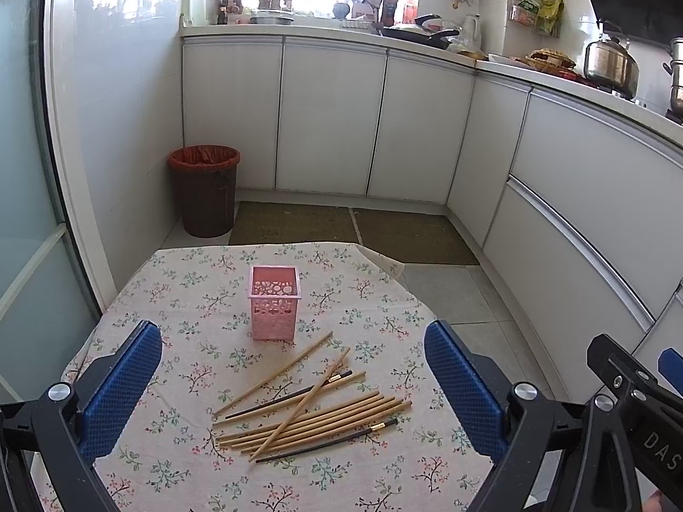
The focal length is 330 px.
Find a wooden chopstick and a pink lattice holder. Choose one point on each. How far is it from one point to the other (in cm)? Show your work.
Wooden chopstick: at (328, 335), depth: about 51.9 cm
Pink lattice holder: at (273, 285), depth: about 52.8 cm
Offset across the image: about 12.4 cm
Depth offset = 52.8 - 51.9 = 0.9 cm
Straight-line distance = sqrt(offset across the image^2 + depth offset^2) = sqrt(12.4^2 + 0.9^2) = 12.4 cm
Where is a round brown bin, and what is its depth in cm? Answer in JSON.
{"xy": [203, 169], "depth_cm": 103.0}
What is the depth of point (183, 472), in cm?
30.0
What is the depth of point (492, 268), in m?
1.059
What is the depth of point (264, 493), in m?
0.293
